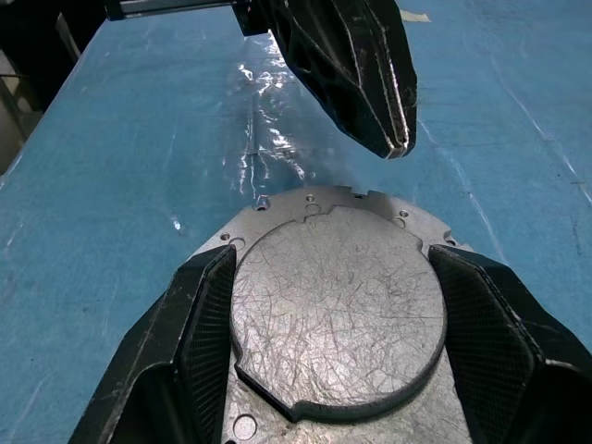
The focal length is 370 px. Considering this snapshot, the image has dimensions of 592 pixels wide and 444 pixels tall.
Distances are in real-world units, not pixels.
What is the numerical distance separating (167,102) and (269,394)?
0.20 m

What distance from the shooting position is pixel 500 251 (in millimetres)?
157

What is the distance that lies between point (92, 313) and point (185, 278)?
0.265ft

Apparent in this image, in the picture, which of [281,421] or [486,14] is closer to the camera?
[281,421]

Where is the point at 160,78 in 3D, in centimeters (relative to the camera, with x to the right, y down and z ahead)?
(-8.8, -9.9, 24.9)

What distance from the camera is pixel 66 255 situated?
15.4cm

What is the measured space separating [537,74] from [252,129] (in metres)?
0.21

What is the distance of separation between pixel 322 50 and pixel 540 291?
0.13m

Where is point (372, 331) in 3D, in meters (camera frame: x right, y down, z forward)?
(0.018, 0.024, 0.082)

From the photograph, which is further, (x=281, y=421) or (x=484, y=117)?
(x=484, y=117)

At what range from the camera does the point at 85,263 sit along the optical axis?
151 mm

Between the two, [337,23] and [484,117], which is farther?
[484,117]

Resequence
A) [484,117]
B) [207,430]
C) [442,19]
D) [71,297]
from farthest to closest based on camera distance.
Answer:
[442,19] → [484,117] → [71,297] → [207,430]

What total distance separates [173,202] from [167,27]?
211 millimetres

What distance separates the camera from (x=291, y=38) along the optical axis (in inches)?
3.86

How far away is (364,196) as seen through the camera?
0.379 feet

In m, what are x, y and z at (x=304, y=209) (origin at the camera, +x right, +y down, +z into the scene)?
(0.005, -0.004, 0.111)

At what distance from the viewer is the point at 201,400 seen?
2.65 inches

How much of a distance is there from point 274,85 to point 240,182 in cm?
9.8

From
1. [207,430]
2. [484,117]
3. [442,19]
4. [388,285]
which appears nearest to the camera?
[207,430]

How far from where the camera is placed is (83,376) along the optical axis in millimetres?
122

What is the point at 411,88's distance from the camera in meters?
0.09

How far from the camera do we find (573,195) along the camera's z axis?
0.588 ft
